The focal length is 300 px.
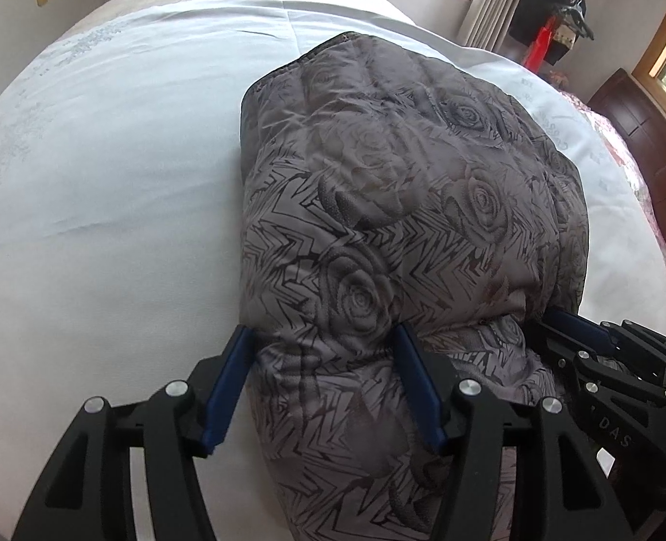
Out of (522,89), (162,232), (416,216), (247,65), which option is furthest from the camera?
(522,89)

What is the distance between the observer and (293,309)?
3.98 inches

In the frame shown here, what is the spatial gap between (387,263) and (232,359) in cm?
6.4

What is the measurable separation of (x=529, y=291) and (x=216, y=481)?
181 millimetres

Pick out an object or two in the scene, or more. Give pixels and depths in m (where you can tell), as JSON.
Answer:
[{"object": "dark wooden board", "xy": [651, 154]}, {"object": "bed", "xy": [94, 194]}, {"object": "jacket", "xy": [398, 242], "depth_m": 0.110}]

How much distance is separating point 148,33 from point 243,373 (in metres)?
0.541

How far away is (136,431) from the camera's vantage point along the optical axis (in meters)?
0.061

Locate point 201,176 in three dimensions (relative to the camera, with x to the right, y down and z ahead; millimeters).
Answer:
(-96, -68, 195)

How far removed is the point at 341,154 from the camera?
114mm

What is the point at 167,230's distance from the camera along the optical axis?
172mm

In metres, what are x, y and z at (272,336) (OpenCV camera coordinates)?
(-0.021, 0.023, 0.102)

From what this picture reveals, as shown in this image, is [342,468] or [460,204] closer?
[342,468]

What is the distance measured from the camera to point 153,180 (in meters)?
0.188

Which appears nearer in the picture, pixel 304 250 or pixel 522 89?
pixel 304 250

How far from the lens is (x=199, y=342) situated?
14.6cm

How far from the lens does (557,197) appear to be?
0.437 feet

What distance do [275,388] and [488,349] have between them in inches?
3.59

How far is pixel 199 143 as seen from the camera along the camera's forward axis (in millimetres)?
209
